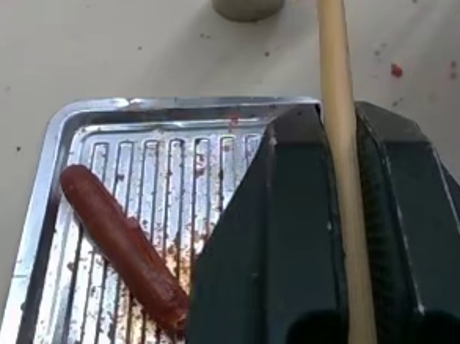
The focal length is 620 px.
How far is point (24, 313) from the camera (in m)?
0.240
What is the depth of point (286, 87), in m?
0.321
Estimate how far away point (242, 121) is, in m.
0.303
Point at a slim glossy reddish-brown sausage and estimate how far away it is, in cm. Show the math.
Position in the image: (118, 236)
Opposite edges: (109, 261), (144, 234)
Size in the image = sqrt((144 - 109)**2 + (261 - 234)**2) = 44 px
Physical size ~ 1.7 cm
Depth = focal length * physical size / size in the image = 620 * 1.7 / 44 = 24.0 cm
